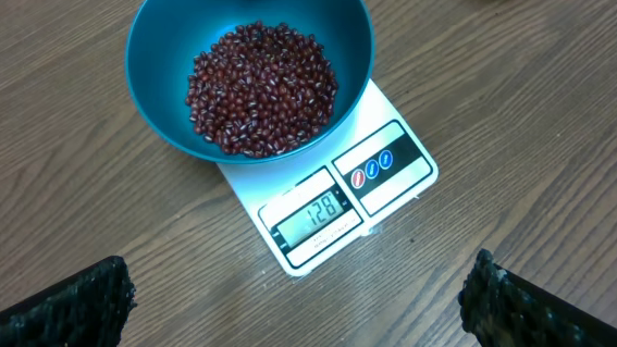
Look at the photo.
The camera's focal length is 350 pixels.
Question: Give me the longest visible dimension of the display at (x=322, y=210). [cm] Roughly is fine. Answer in JSON.
Answer: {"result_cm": 5}

Question: I'm about to grab the display at (x=322, y=210). How wide is it (cm)? Roughly is fine. Answer in JSON.
Answer: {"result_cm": 2}

